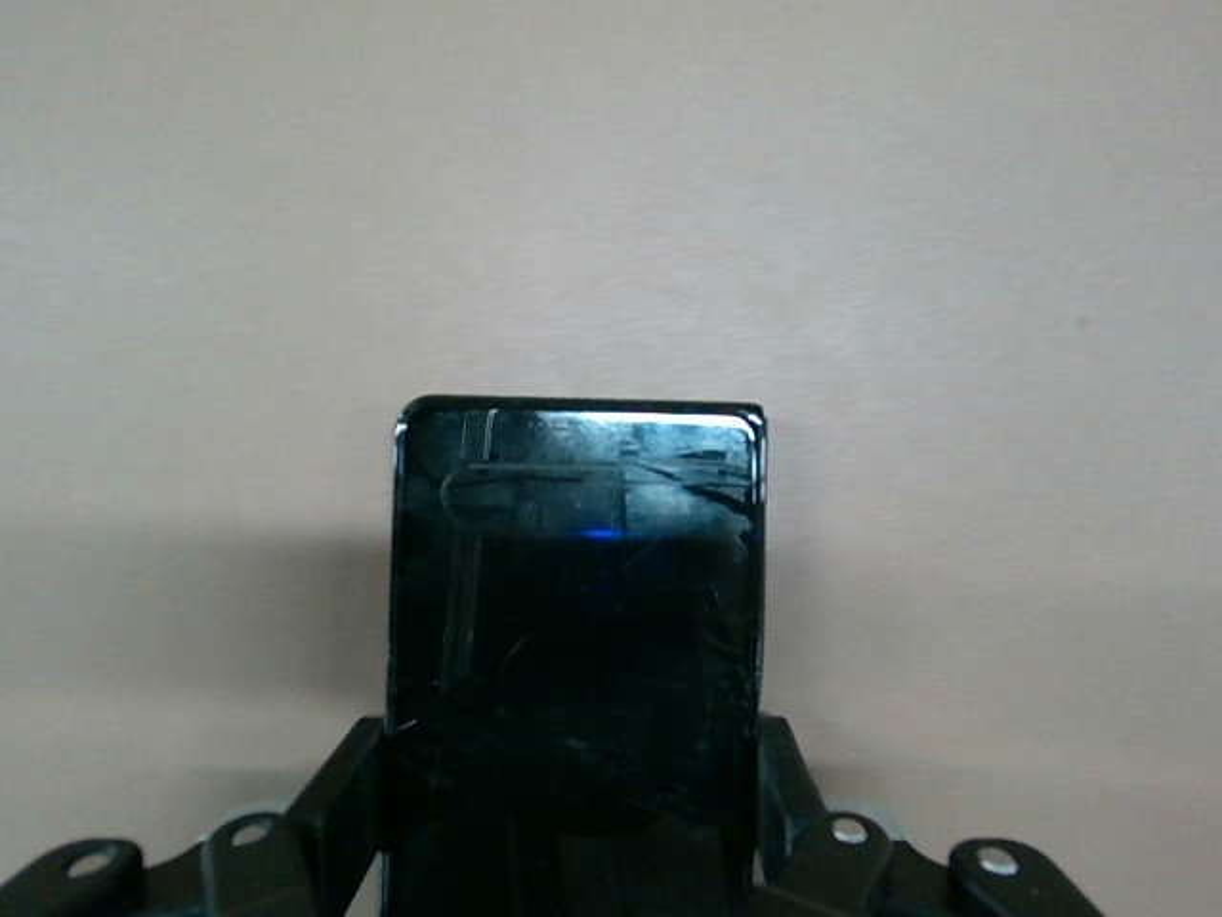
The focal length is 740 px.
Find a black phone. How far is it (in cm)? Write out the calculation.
Position in the image: (579, 562)
Edge pixels: (390, 654), (760, 664)
Span in pixels = √((760 - 390)² + (664 - 654)²) = 370 px
Real span ≈ 7.0 cm
Distance = focal length · real span / span in pixels = 740 · 7.0 / 370 = 14.0 cm
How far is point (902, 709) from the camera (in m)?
0.152
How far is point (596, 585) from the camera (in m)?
0.139
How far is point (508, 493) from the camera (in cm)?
13.8
